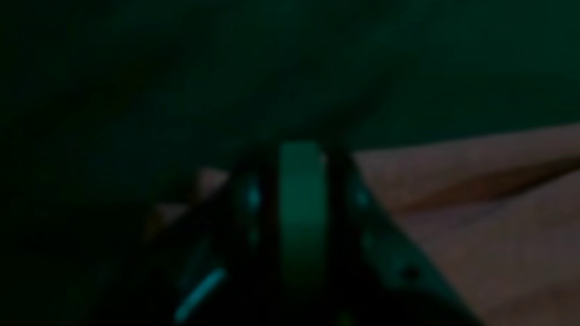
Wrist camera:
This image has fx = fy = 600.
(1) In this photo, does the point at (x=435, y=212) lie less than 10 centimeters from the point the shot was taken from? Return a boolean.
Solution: False
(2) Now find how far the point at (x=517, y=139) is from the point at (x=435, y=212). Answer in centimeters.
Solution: 4 centimeters
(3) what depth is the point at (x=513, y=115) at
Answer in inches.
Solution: 8 inches
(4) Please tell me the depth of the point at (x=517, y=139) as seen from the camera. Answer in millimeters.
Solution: 211 millimeters
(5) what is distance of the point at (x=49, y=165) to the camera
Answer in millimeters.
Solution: 160 millimeters
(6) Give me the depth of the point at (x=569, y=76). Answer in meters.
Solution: 0.22 meters
